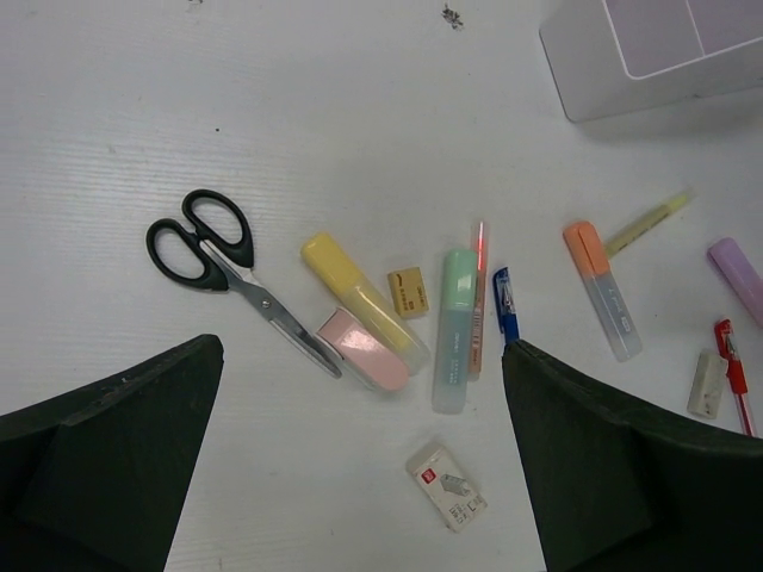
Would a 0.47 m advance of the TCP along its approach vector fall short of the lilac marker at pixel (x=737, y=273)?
no
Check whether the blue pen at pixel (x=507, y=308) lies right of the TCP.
yes
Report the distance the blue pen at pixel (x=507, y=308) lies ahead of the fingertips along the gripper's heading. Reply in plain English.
About 0.136 m, forward only.
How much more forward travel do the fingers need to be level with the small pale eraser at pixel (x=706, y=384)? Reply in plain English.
It's 0.109 m.
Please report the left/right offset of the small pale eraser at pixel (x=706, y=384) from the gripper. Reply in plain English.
0.285 m to the right or so.
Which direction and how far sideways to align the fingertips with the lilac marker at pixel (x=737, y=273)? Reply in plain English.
It comes to 0.324 m to the right.
